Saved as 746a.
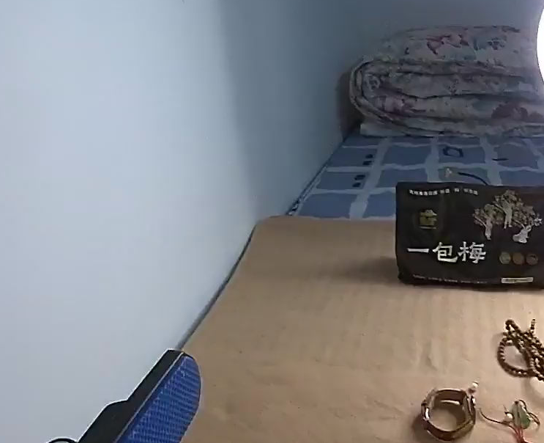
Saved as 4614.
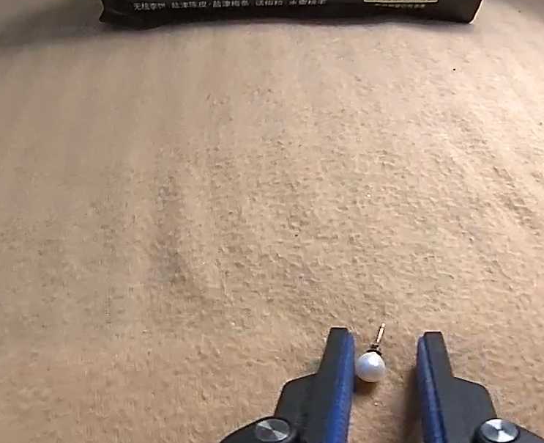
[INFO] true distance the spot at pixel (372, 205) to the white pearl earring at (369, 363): 6.0 cm.
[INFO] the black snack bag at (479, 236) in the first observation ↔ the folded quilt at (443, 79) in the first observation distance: 81.3 cm.
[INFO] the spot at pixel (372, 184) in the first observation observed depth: 104.4 cm.
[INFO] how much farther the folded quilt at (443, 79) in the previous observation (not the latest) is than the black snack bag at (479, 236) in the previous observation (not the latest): 64.5 cm.
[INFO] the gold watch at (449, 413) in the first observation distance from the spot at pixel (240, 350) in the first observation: 27.7 cm.
